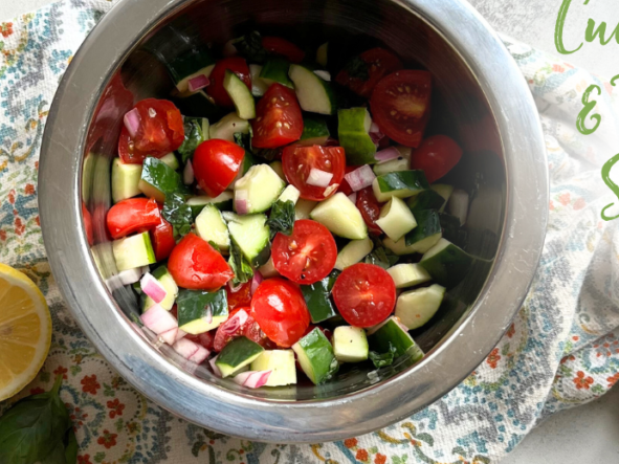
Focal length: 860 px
What's the range from the camera to the mixed salad in bowl? -> 12.3 inches.
From the camera's point of view, which is nearer: the surface at <90, 381> or the surface at <204, 300>? -> The surface at <204, 300>.
Depth of the halved cherry tomato located at <402, 106> from the viewer? -> 12.4 inches.
Range to the surface at <22, 334>? -> 13.1 inches.
Judging from the image, how far is the mixed salad in bowl located at <288, 208> from the halved cherry tomato located at <402, 106>? -> 2.2 inches.
At what distance from the camera does the surface at <608, 314> appear? -> 14.0 inches.
dist the surface at <204, 300> to the surface at <22, 334>? -> 3.2 inches.
What distance is there between the surface at <90, 381> and the surface at <608, 314>? -> 8.5 inches.
